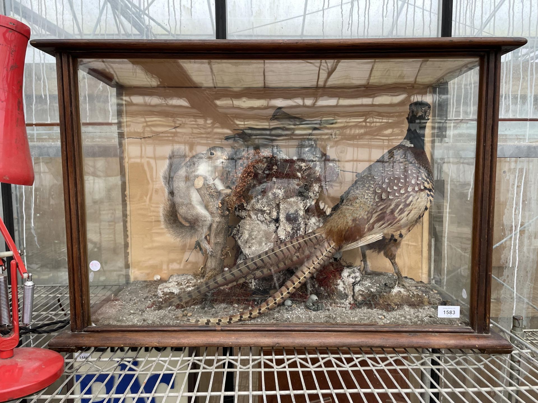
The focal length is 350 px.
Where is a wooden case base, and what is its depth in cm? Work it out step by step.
Position in the image: (281, 340)
Endpoints: (51, 340), (510, 343)
Apparent span = sqrt((510 - 51)^2 + (343 - 340)^2) = 459 px
Actual span ≈ 92.1 cm
Depth = focal length * actual span / apparent span = 350 * 92.1 / 459 = 70.2 cm
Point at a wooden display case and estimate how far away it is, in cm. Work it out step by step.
Position in the image: (245, 98)
Endpoints: (64, 165), (494, 169)
Apparent span = sqrt((494 - 64)^2 + (169 - 165)^2) = 430 px
Actual span ≈ 93.9 cm
Depth = focal length * actual span / apparent span = 350 * 93.9 / 430 = 76.4 cm
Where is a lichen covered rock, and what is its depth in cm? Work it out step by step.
Position in the image: (177, 285)
Endpoints: (157, 292), (197, 278)
Apparent span = sqrt((197 - 157)^2 + (292 - 278)^2) = 42 px
Actual span ≈ 9.9 cm
Depth = focal length * actual span / apparent span = 350 * 9.9 / 42 = 82.5 cm
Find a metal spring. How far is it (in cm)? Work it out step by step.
Position in the image: (28, 301)
Endpoints: (26, 324), (29, 273)
Apparent span = sqrt((29 - 26)^2 + (324 - 273)^2) = 51 px
Actual span ≈ 9.0 cm
Depth = focal length * actual span / apparent span = 350 * 9.0 / 51 = 61.8 cm
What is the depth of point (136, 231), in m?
0.848
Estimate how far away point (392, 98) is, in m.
0.807
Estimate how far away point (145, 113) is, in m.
0.812
